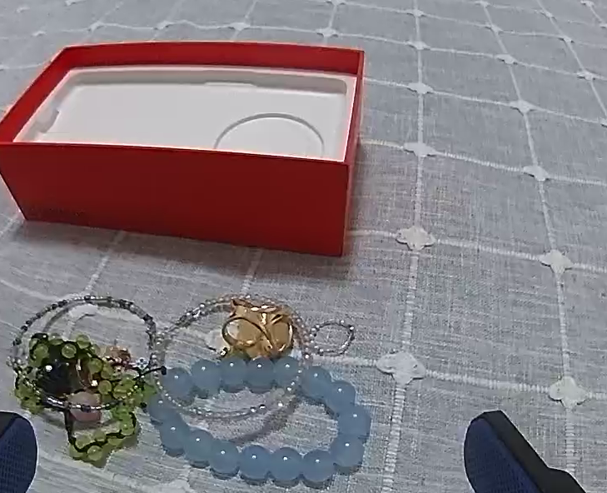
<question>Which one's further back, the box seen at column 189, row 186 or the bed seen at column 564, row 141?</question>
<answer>The bed</answer>
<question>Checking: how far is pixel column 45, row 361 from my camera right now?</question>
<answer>Approximately 18.4 centimetres</answer>
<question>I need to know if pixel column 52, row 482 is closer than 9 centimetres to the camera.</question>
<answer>No</answer>
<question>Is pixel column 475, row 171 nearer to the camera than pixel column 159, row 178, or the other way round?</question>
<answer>Pixel column 159, row 178</answer>
